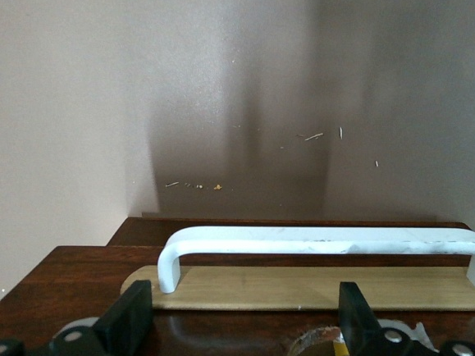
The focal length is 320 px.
To line up with the white handle at x=194, y=239, the gripper must shift left.
